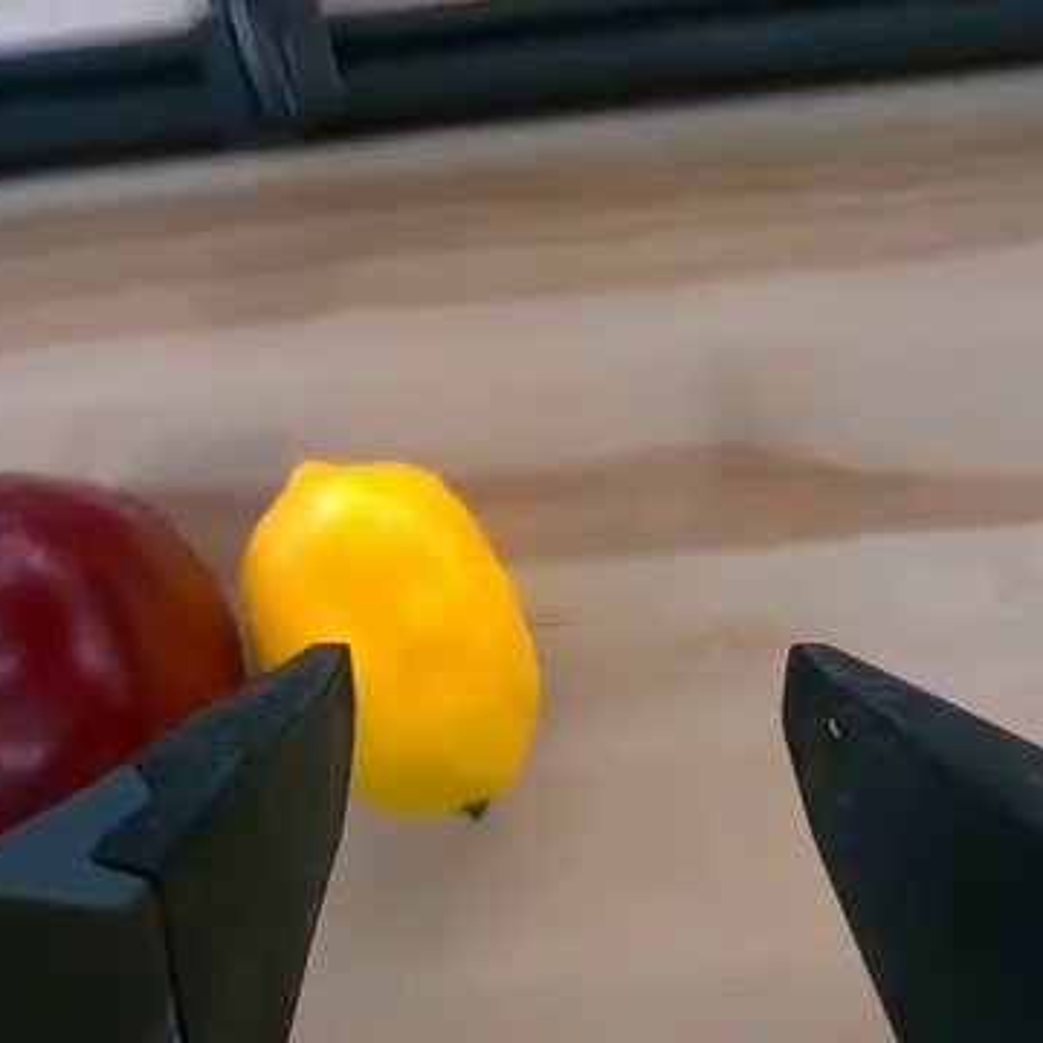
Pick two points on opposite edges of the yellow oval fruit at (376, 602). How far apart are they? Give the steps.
Actual size ~ 6.7 cm
Edge pixels: (287, 485), (514, 782)
Size in the image = sqrt((514 - 287)**2 + (782 - 485)**2) = 374 px
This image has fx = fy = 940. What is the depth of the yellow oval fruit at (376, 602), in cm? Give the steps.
Distance from the camera = focal length * actual size / size in the image = 940 * 6.7 / 374 = 16.8 cm
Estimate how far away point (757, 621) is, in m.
0.199
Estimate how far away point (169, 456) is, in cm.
20.5
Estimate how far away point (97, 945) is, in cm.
5.1
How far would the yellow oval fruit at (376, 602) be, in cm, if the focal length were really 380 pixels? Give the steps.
Distance from the camera = focal length * actual size / size in the image = 380 * 6.7 / 374 = 6.8 cm
